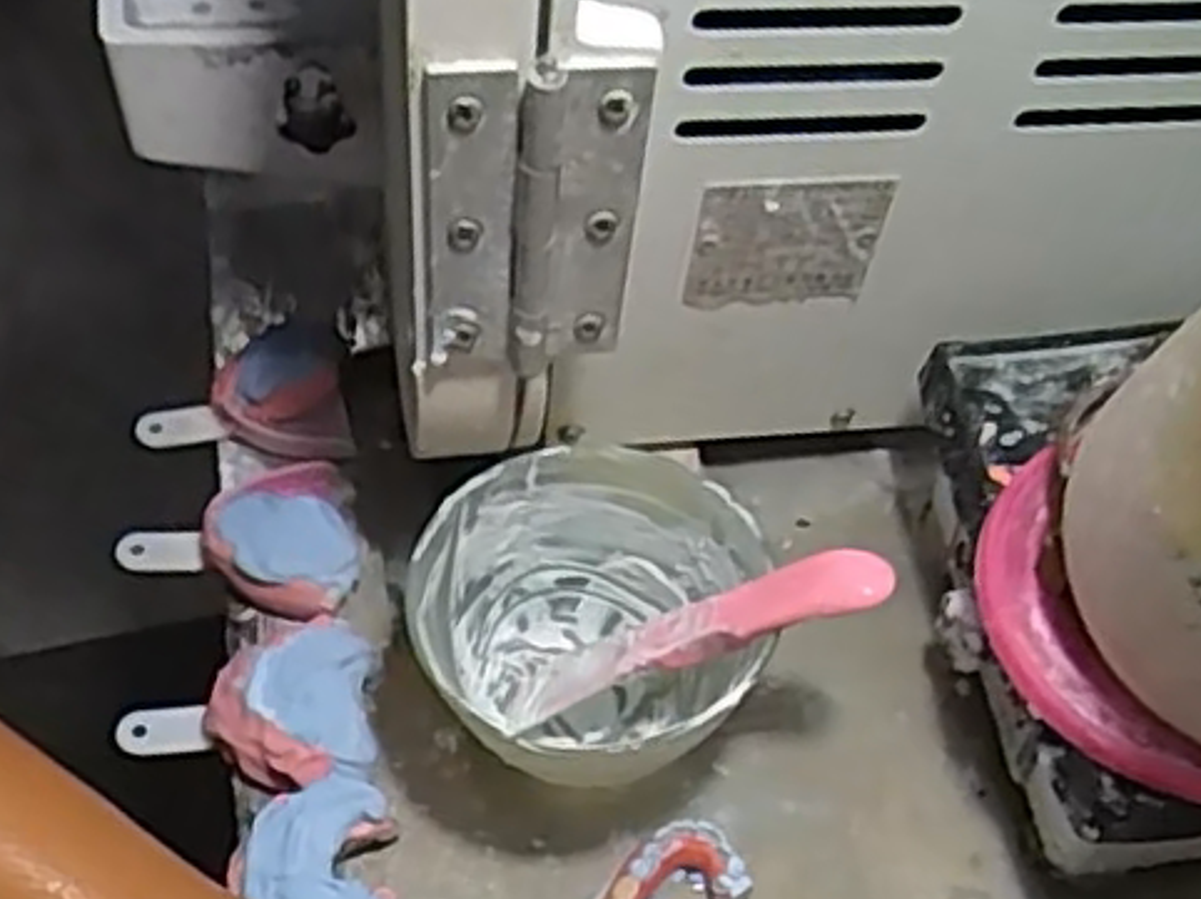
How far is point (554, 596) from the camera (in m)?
0.487
